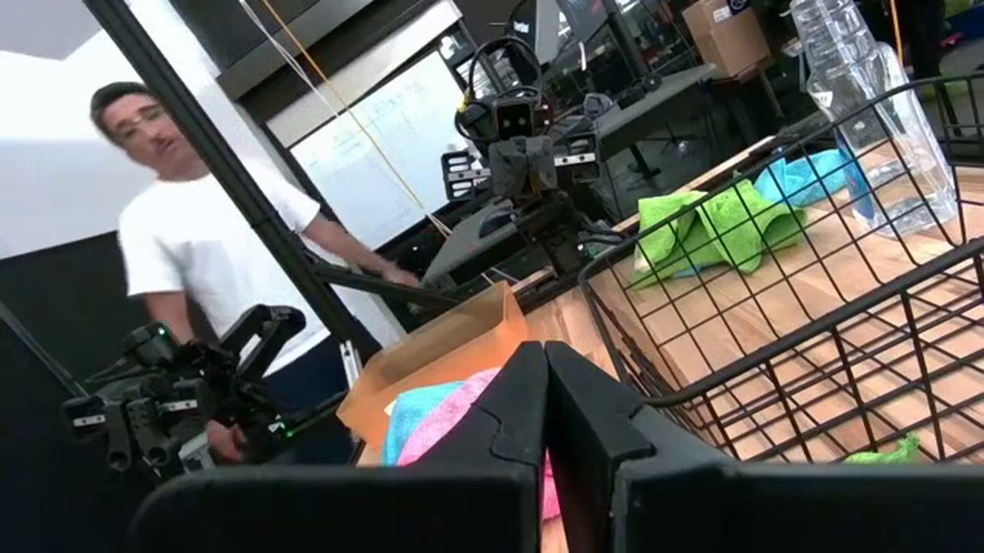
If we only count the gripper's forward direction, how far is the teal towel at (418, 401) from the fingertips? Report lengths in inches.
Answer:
Around 13.3in forward.
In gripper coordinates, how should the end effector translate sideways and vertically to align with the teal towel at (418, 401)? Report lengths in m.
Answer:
It's 0.097m left and 0.242m down in the gripper's frame.
